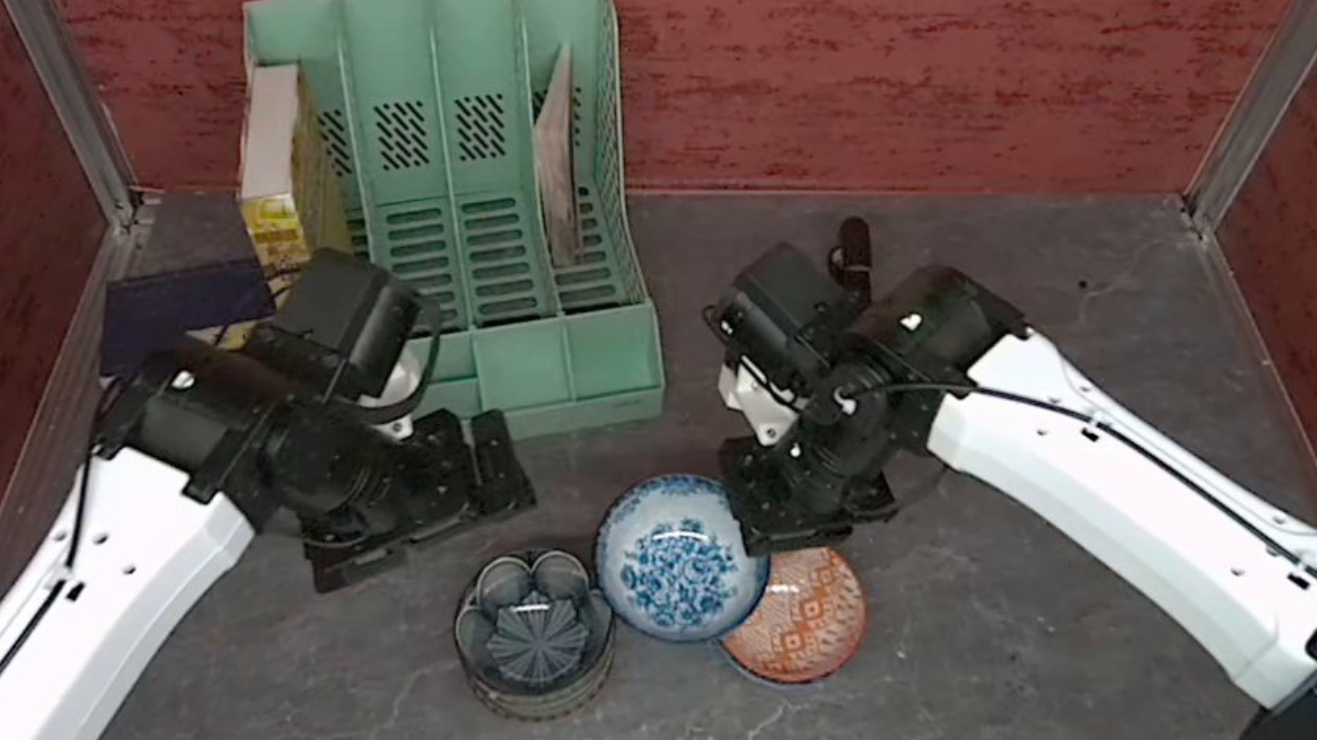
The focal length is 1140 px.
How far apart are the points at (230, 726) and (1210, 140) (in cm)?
111.2
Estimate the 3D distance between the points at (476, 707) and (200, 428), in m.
0.442
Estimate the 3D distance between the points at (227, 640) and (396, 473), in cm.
40.4
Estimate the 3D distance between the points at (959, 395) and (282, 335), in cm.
32.3
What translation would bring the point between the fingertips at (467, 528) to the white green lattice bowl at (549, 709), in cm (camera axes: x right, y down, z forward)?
4.8, 14.4, 7.7
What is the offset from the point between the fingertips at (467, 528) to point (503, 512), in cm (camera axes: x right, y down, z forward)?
3.3, -2.8, -9.6
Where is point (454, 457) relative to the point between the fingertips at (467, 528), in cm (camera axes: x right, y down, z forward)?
0.5, -5.8, -9.0
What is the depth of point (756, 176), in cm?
126.0
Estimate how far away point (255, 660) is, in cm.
90.9
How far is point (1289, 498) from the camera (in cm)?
100.7
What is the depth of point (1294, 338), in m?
1.141
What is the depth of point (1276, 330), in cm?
116.1
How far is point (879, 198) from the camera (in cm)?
125.0
